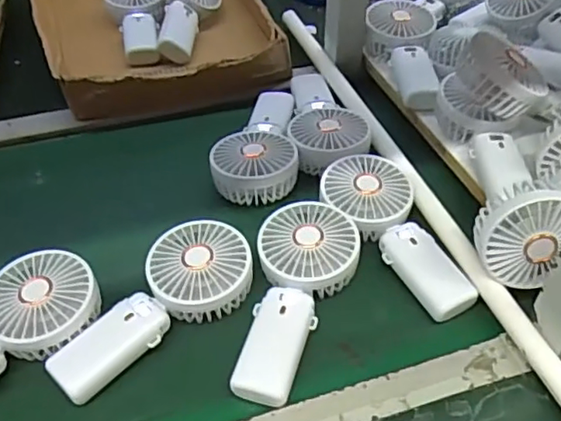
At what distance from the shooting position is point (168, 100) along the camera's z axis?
0.700m

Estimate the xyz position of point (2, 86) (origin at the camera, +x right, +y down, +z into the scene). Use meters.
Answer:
(-0.347, -0.155, 0.745)

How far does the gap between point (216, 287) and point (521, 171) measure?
30.4 cm

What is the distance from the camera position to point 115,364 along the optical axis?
0.457m

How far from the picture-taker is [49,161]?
2.236ft

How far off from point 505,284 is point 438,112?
0.219m

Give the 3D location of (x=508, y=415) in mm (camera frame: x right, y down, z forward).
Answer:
(167, 150, 433)

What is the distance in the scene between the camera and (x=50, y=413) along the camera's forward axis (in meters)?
0.449

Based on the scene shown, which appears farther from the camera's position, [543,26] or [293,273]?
[543,26]

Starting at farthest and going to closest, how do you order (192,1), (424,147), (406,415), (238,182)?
(192,1)
(424,147)
(238,182)
(406,415)

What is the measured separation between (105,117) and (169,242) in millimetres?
242

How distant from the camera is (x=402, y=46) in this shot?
695mm

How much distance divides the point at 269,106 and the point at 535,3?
33.6 cm

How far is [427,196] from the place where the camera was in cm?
56.2

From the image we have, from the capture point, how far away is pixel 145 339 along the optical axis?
0.470 m

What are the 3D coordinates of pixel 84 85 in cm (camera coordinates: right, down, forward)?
(-21.8, -14.0, 66.5)

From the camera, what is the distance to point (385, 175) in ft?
1.883

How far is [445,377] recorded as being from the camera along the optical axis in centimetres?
46.2

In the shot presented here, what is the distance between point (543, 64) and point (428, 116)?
0.436 feet

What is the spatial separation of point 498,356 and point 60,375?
340mm

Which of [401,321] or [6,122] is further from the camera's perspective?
[6,122]

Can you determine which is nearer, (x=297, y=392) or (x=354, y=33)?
(x=297, y=392)

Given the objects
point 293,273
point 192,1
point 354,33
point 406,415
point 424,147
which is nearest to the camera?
point 406,415
